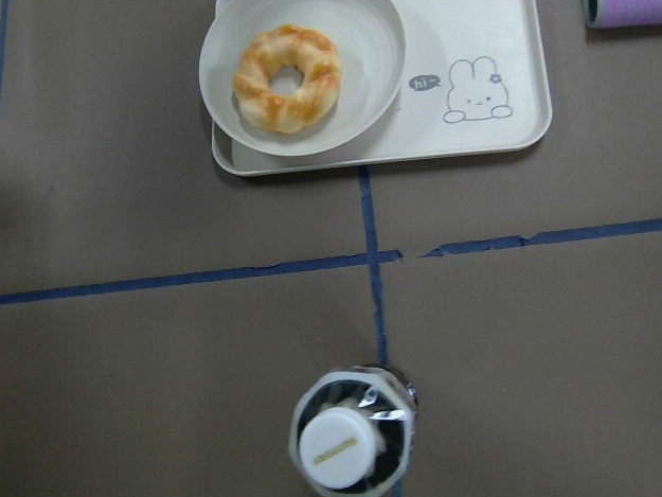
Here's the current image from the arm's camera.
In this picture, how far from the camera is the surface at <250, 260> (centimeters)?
Maybe 45.0 centimeters.
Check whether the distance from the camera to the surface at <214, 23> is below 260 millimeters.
no
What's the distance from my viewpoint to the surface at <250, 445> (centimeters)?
Roughly 41.5 centimeters.
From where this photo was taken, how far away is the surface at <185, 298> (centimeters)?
The depth is 45.3 centimeters.
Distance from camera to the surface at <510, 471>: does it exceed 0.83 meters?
no
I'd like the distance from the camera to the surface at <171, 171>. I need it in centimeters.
Looks like 48.5 centimeters.
